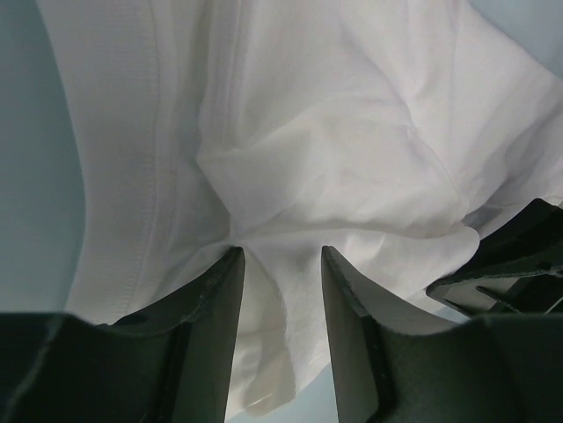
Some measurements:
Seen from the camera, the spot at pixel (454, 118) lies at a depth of 19.0 cm.
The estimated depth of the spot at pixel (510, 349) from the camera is 3.2 cm.
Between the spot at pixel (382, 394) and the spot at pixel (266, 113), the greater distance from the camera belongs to the spot at pixel (266, 113).
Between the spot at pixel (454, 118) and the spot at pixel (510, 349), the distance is 18.5 cm.
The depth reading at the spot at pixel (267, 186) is 13.3 cm.
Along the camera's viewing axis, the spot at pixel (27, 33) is 7.6 cm out.
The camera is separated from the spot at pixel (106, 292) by 12.0 cm.
